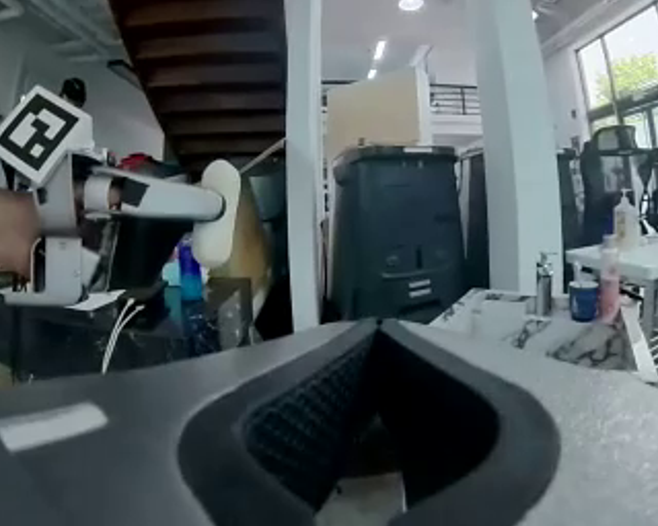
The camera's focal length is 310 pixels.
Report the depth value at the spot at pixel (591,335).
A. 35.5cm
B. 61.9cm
B
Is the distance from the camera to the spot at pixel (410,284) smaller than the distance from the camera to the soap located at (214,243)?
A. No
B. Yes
A
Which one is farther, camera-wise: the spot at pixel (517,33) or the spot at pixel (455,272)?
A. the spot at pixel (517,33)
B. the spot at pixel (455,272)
B
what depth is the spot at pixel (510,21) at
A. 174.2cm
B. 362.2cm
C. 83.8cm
C
